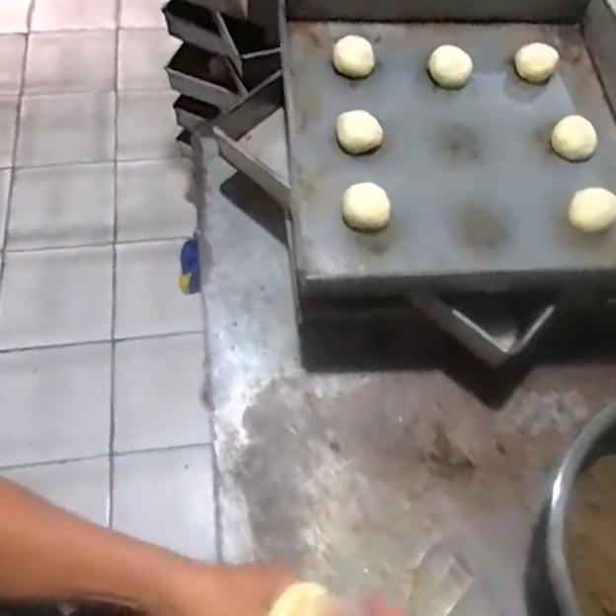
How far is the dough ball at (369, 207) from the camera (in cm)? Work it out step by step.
Edge pixels: (366, 181), (366, 232)
Actual span ~ 5.9 cm
Apparent span = 232 - 181 = 51 px
Focal length ~ 570 px
Depth = focal length * actual span / apparent span = 570 * 5.9 / 51 = 65.9 cm
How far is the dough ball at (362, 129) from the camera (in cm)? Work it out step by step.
Edge pixels: (335, 132), (383, 132)
Actual span ~ 6.0 cm
Apparent span = 383 - 335 = 48 px
Depth = focal length * actual span / apparent span = 570 * 6.0 / 48 = 71.2 cm
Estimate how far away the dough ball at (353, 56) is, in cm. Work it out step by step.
Edge pixels: (354, 34), (354, 78)
Actual span ~ 5.9 cm
Apparent span = 78 - 34 = 44 px
Depth = focal length * actual span / apparent span = 570 * 5.9 / 44 = 76.4 cm
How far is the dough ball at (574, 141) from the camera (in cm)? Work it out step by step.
Edge pixels: (550, 138), (597, 138)
Actual span ~ 6.1 cm
Apparent span = 597 - 550 = 47 px
Depth = focal length * actual span / apparent span = 570 * 6.1 / 47 = 74.0 cm
